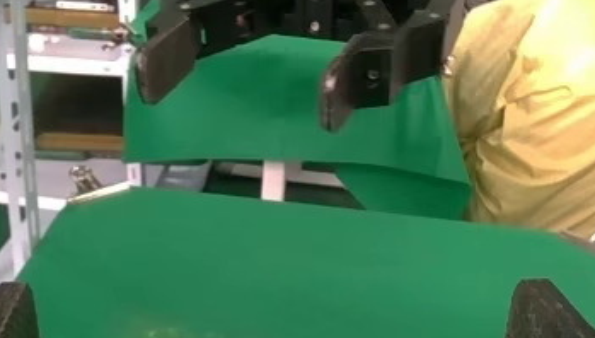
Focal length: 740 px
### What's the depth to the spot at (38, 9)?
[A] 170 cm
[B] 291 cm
[A] 170 cm

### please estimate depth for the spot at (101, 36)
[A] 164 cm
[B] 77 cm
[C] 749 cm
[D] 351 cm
[A] 164 cm

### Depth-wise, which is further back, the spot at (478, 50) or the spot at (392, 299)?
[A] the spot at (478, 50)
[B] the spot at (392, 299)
[A] the spot at (478, 50)

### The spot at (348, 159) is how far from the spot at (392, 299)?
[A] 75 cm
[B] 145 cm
[A] 75 cm

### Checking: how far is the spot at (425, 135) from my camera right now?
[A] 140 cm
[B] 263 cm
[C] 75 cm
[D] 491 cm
[A] 140 cm

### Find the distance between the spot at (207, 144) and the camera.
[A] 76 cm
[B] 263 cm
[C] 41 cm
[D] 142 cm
[D] 142 cm

